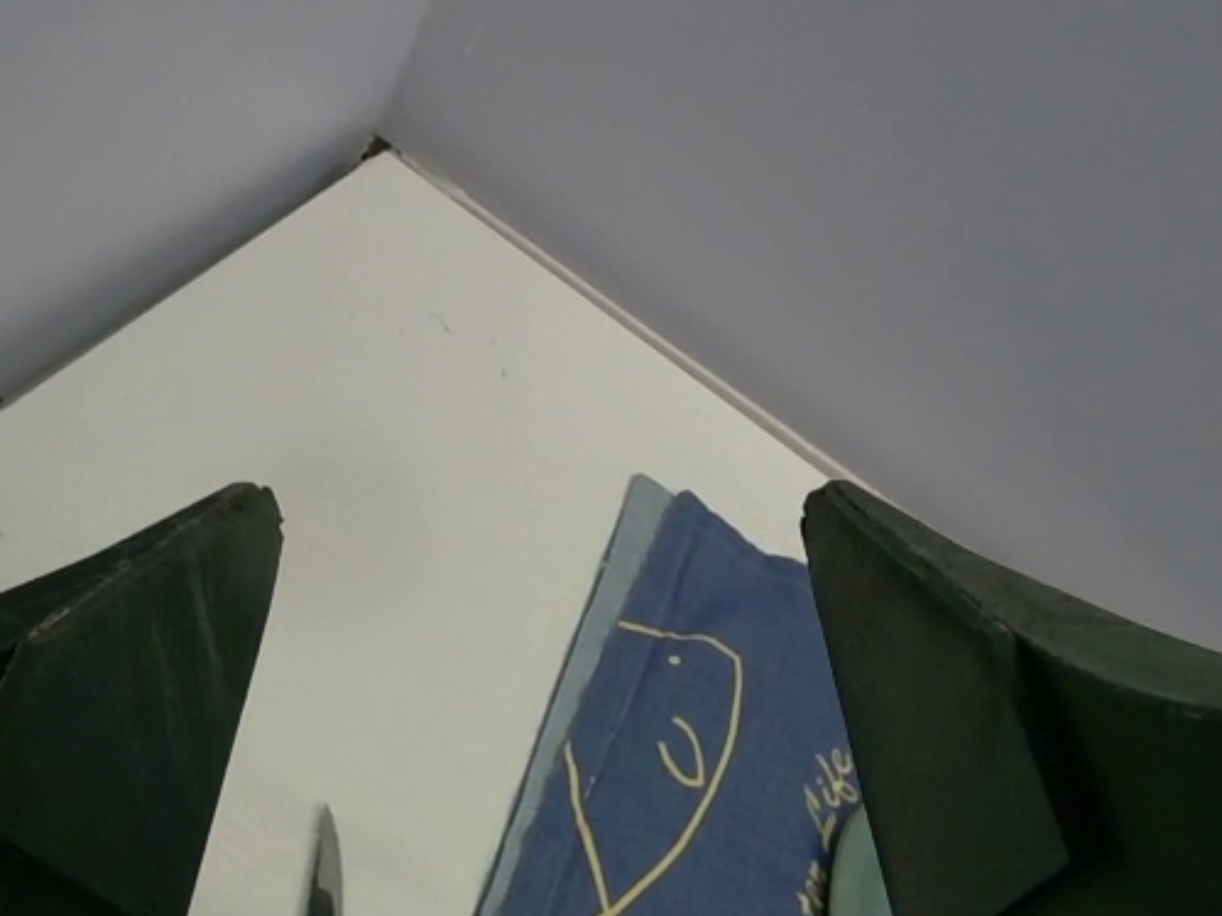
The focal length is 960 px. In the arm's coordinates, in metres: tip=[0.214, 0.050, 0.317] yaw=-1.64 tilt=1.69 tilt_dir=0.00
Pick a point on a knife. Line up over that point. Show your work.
Knife: at (324, 897)
Spot straight below the gripper: below the picture
Gap right in the picture ≈ 0.060 m
Gap up in the picture ≈ 0.046 m
Picture right, in the arm's axes = (cos(yaw), sin(yaw)) = (cos(-1.64), sin(-1.64)) = (-0.069, -0.998)
Picture up, in the arm's axes = (-sin(yaw), cos(yaw)) = (0.998, -0.069)
Move = gap right × picture right + gap up × picture up = 0.060 × (-0.069, -0.998) + 0.046 × (0.998, -0.069) = (0.042, -0.063) m
New position = tip + move = (0.214, 0.050) + (0.042, -0.063) = (0.256, -0.013) m
Length of the move = √(0.042² + (-0.063)²) = 0.076 m
Lined up to begin with (within 0.02 m)? 0.076 ≥ 0.02, so no
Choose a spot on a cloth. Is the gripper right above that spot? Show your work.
Cloth: at (701, 792)
Spot straight below the gripper: below the picture
Gap right in the picture ≈ 0.249 m
Gap up in the picture ≈ 0.129 m
Picture right, in the arm's axes = (cos(yaw), sin(yaw)) = (cos(-1.64), sin(-1.64)) = (-0.069, -0.998)
Picture up, in the arm's axes = (-sin(yaw), cos(yaw)) = (0.998, -0.069)
Move = gap right × picture right + gap up × picture up = 0.249 × (-0.069, -0.998) + 0.129 × (0.998, -0.069) = (0.112, -0.257) m
New position = tip + move = (0.214, 0.050) + (0.112, -0.257) = (0.326, -0.207) m
Length of the move = √(0.112² + (-0.257)²) = 0.280 m
Lined up (within 0.02 m)? 0.280 ≥ 0.02, so no
